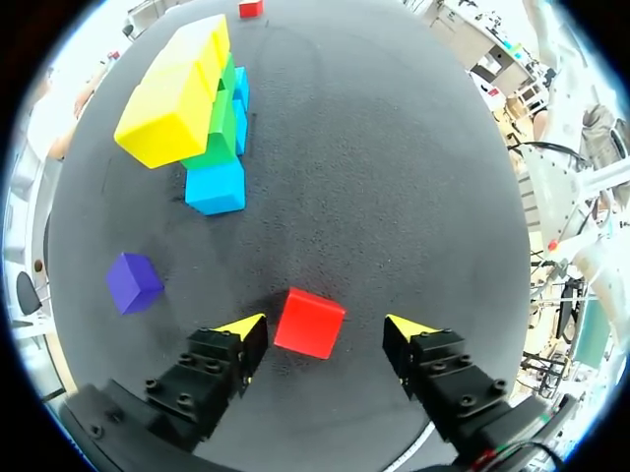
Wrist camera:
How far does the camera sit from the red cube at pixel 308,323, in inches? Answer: 4.0 inches
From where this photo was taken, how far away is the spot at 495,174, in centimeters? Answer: 17.7 centimeters
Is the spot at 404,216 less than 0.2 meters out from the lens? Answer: Yes
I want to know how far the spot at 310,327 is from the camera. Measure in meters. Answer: 0.100 meters
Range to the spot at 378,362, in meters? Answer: 0.132 meters
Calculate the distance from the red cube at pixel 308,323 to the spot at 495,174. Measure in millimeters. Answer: 259 millimeters
